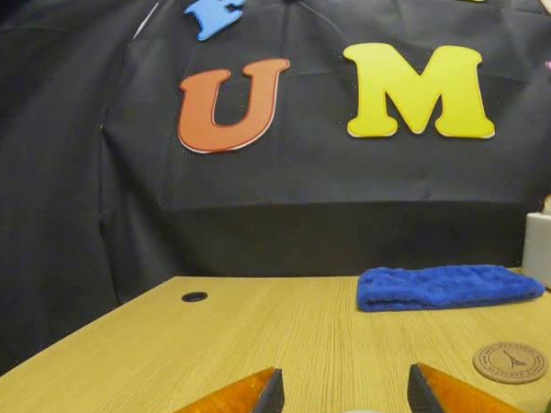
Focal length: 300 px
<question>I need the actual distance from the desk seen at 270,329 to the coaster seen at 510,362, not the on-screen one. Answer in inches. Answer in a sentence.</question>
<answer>In the real scene, the desk seen at 270,329 and the coaster seen at 510,362 are separated by 12.1 in, point to point.</answer>
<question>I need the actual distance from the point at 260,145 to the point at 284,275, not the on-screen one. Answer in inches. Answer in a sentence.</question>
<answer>In the real scene, the point at 260,145 and the point at 284,275 are separated by 13.1 in, point to point.</answer>
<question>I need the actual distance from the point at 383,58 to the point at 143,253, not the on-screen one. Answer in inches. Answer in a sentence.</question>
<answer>In the real scene, the point at 383,58 and the point at 143,253 are separated by 31.8 in, point to point.</answer>
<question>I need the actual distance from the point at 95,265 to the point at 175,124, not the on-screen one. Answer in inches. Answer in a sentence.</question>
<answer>In the real scene, the point at 95,265 and the point at 175,124 are separated by 18.4 in, point to point.</answer>
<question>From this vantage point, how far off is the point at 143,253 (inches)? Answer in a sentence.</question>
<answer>Measured from the camera, the point at 143,253 is 28.7 in away.</answer>
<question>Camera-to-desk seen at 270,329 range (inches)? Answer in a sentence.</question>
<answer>The desk seen at 270,329 lies at roughly 14.6 in from the camera.</answer>
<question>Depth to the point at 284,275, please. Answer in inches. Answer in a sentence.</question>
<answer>Relative to the camera, the point at 284,275 sits at a depth of 24.7 in.</answer>
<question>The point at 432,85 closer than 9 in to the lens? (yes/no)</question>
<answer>No.</answer>
